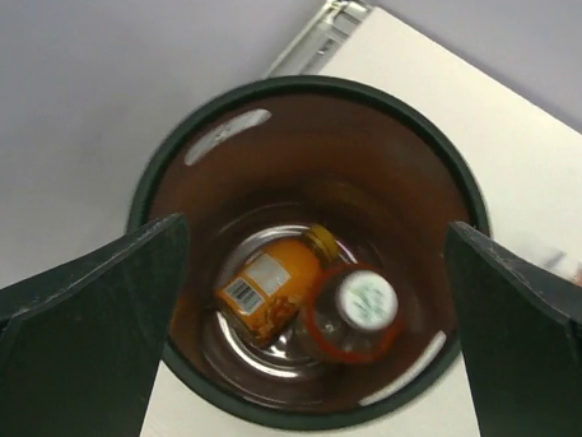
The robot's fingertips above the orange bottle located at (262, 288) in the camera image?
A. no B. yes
B
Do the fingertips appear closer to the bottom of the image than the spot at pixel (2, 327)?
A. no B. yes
A
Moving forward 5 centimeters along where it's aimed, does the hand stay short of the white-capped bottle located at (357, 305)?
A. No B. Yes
A
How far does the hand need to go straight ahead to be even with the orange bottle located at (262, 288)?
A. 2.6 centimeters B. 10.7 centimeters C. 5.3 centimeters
B
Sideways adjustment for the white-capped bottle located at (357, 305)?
Right 1.9 centimeters
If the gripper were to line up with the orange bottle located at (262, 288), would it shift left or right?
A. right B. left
B
